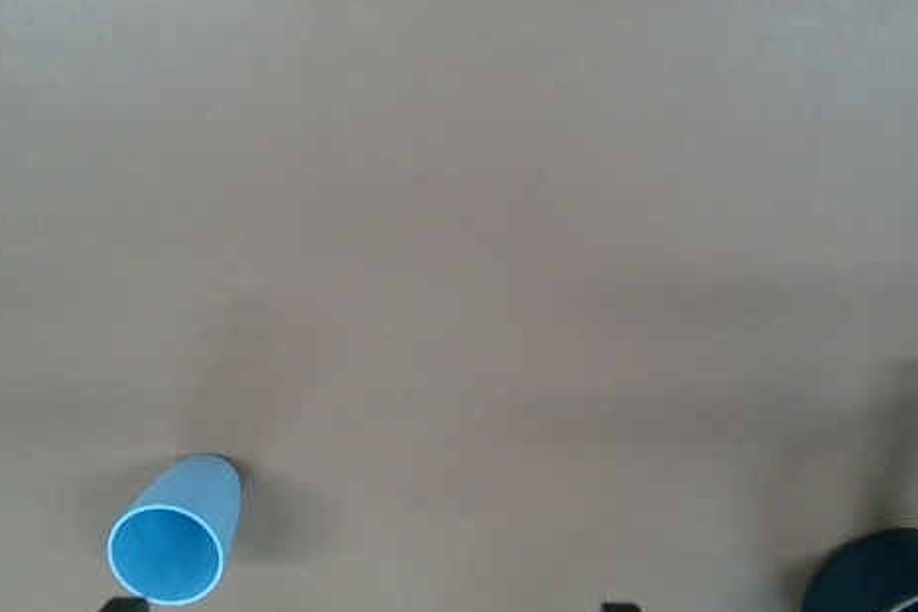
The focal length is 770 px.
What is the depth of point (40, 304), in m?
0.565
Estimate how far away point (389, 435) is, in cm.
59.7
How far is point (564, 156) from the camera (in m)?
0.530
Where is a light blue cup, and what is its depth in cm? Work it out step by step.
Pixel: (172, 542)
Endpoints: (145, 492), (223, 570)
Size in the image = sqrt((223 - 145)**2 + (570 - 492)**2) = 110 px
Real size ~ 7.6 cm
Depth = focal length * real size / size in the image = 770 * 7.6 / 110 = 53.2 cm
